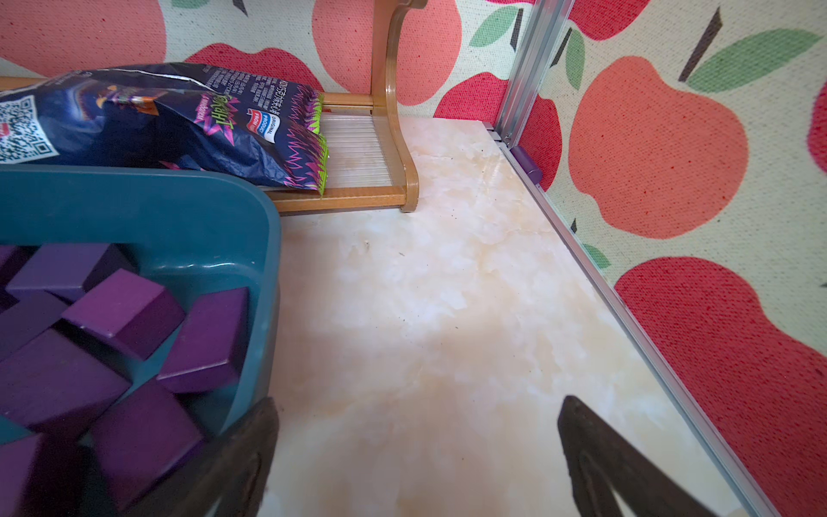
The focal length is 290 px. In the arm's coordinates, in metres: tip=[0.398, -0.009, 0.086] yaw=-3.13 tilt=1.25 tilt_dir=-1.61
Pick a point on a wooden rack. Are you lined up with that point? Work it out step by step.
Wooden rack: pixel (397, 194)
Spot straight below the gripper: (395, 463)
Offset right in the picture ≈ -0.010 m
Offset up in the picture ≈ 0.170 m
Picture right, in the arm's axes = (cos(yaw), sin(yaw)) = (cos(-3.13), sin(-3.13)) = (-1.000, -0.012)
Picture up, in the arm's axes = (-sin(yaw), cos(yaw)) = (0.012, -1.000)
Move = offset right * picture right + offset up * picture up = -0.010 * (-1.000, -0.012) + 0.170 * (0.012, -1.000) = (0.012, -0.170) m
New position = tip + move = (0.398, -0.009) + (0.012, -0.170) = (0.410, -0.179) m
Distance to move = sqrt(0.012^2 + (-0.170)^2) = 0.170 m
Lined up (within 0.02 m)? 0.170 >= 0.02, so no
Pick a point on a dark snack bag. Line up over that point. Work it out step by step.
Dark snack bag: pixel (179, 115)
Spot straight below the gripper: (395, 463)
Offset right in the picture ≈ -0.146 m
Offset up in the picture ≈ 0.143 m
Picture right, in the arm's axes = (cos(yaw), sin(yaw)) = (cos(-3.13), sin(-3.13)) = (-1.000, -0.012)
Picture up, in the arm's axes = (-sin(yaw), cos(yaw)) = (0.012, -1.000)
Move = offset right * picture right + offset up * picture up = -0.146 * (-1.000, -0.012) + 0.143 * (0.012, -1.000) = (0.148, -0.141) m
New position = tip + move = (0.398, -0.009) + (0.148, -0.141) = (0.546, -0.150) m
Distance to move = sqrt(0.148^2 + (-0.141)^2) = 0.204 m
Lined up already (within 0.02 m)? 0.204 >= 0.02, so no
